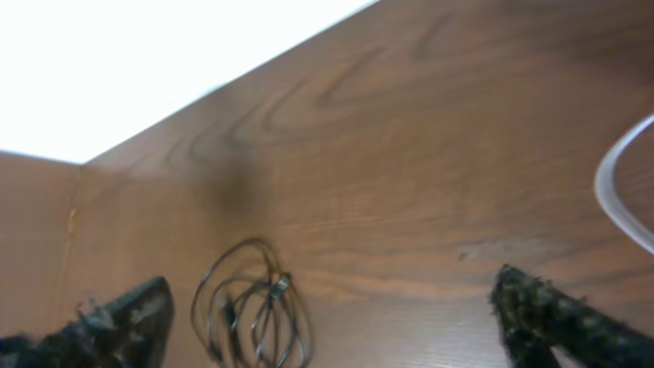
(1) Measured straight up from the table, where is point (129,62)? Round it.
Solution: 5 inches
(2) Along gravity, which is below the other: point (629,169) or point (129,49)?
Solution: Point (629,169)
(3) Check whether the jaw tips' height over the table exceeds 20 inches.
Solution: No
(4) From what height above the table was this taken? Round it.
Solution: 13 inches
